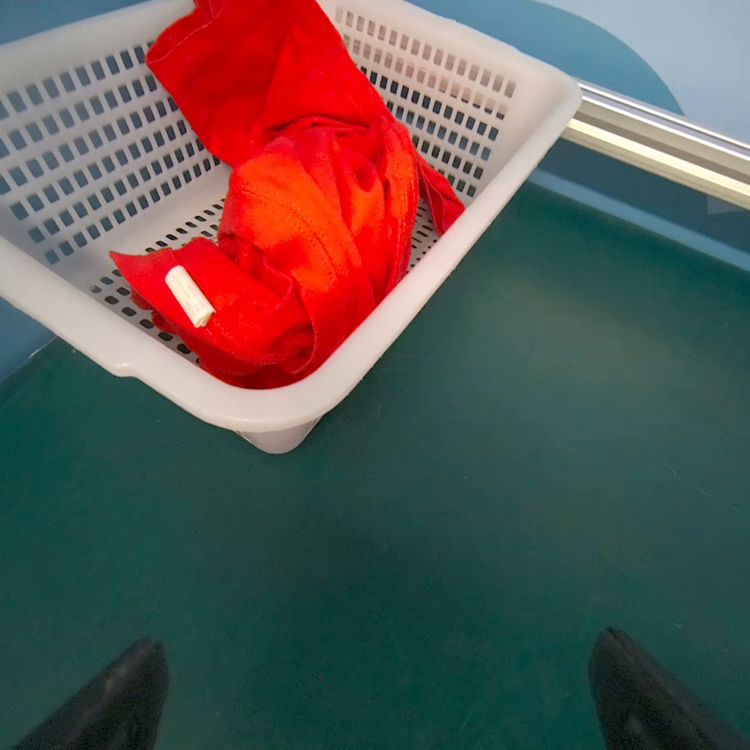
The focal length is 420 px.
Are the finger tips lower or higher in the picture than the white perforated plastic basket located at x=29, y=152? Lower.
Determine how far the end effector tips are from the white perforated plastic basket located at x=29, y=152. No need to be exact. 29 centimetres.
